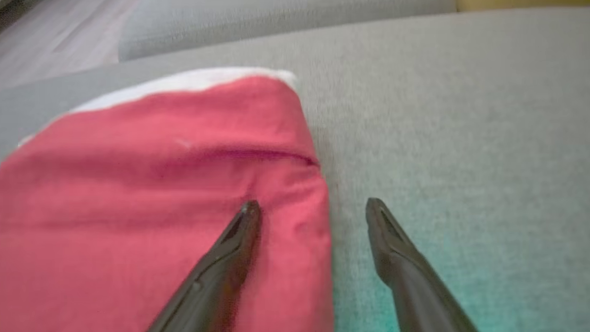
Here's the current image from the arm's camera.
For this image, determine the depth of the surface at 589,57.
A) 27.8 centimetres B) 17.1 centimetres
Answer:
B) 17.1 centimetres
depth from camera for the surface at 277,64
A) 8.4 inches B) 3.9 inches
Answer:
A) 8.4 inches
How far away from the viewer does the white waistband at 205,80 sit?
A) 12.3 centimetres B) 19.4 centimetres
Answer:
A) 12.3 centimetres
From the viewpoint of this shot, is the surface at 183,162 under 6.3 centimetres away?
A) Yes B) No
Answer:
B) No
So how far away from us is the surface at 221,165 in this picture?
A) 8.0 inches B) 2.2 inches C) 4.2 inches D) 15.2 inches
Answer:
C) 4.2 inches
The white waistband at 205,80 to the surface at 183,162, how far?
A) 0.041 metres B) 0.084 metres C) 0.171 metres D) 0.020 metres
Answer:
A) 0.041 metres
